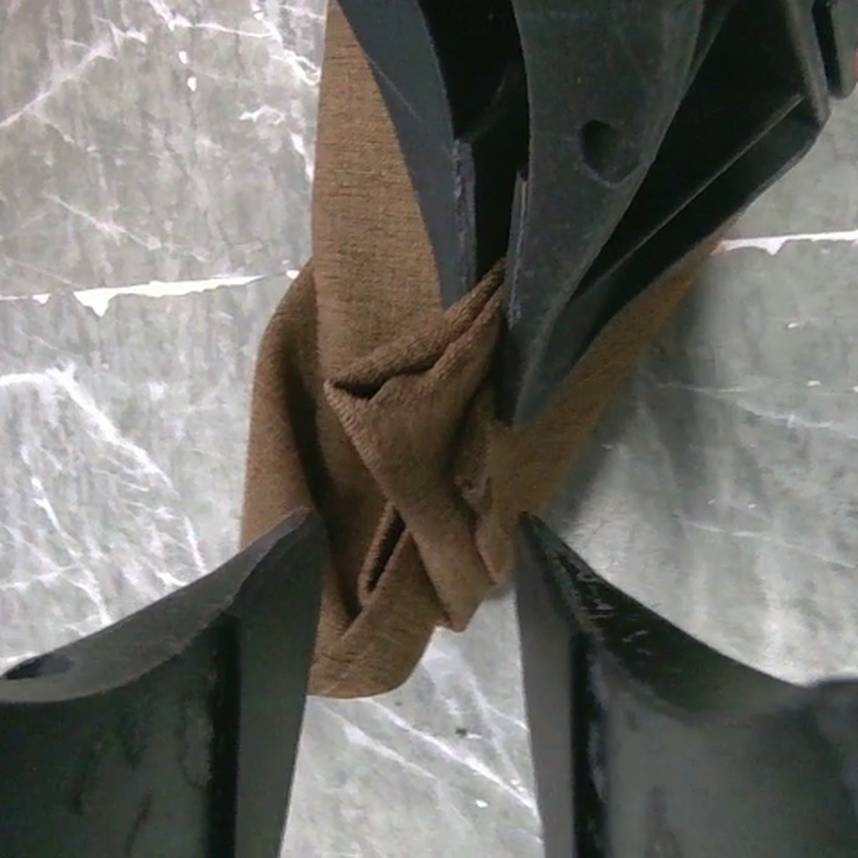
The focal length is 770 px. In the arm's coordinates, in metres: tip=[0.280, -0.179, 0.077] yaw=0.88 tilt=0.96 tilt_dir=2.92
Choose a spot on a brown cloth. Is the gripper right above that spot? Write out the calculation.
Brown cloth: pixel (385, 451)
Going straight down, the gripper lands at: (444, 517)
Error right in the picture: about 0.001 m
Error up in the picture: about 0.015 m
Picture right, in the arm's axes = (cos(yaw), sin(yaw)) = (cos(0.88), sin(0.88)) = (0.637, 0.771)
Picture up, in the arm's axes = (-sin(yaw), cos(yaw)) = (-0.771, 0.637)
Move = error right * picture right + error up * picture up = 0.001 * (0.637, 0.771) + 0.015 * (-0.771, 0.637) = (-0.011, 0.010) m
Target = tip + move = (0.280, -0.179) + (-0.011, 0.010) = (0.269, -0.169) m
Length of the move = sqrt((-0.011)^2 + 0.010^2) = 0.015 m
Lined up (within 0.02 m)? 0.015 < 0.02, so yes
